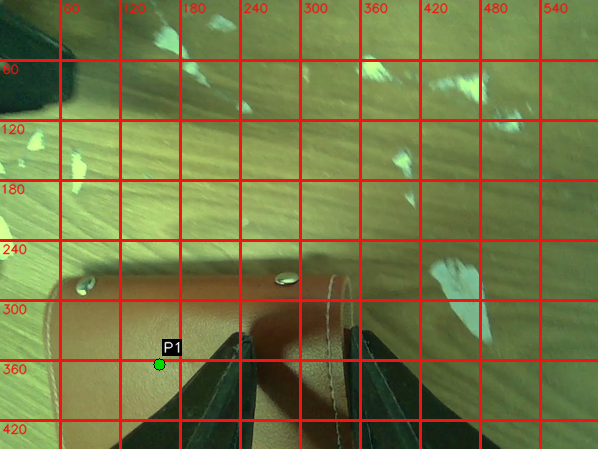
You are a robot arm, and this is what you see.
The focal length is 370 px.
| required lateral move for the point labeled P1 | Left |
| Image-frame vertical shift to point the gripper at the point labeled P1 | Down |
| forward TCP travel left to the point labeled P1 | 7 mm |
